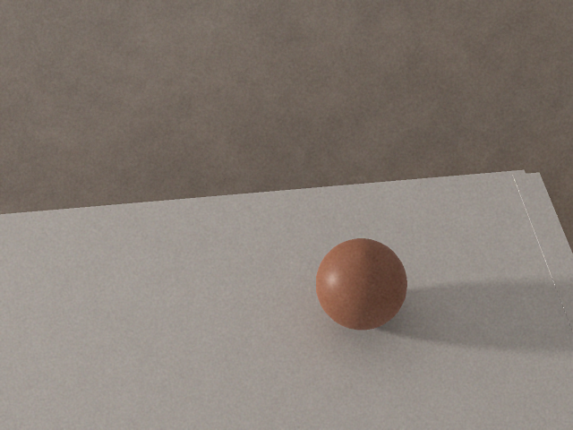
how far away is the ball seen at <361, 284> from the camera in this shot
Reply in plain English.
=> Along the camera's viewing axis, the ball seen at <361, 284> is 445 mm out.
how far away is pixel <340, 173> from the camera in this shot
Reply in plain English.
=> Along the camera's viewing axis, pixel <340, 173> is 1137 mm out.
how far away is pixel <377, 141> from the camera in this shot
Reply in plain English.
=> Along the camera's viewing axis, pixel <377, 141> is 1123 mm out.
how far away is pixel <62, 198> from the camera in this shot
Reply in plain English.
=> Along the camera's viewing axis, pixel <62, 198> is 1016 mm out.
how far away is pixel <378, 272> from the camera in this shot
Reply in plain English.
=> Along the camera's viewing axis, pixel <378, 272> is 447 mm out.
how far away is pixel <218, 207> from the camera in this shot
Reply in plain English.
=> Along the camera's viewing axis, pixel <218, 207> is 533 mm out.
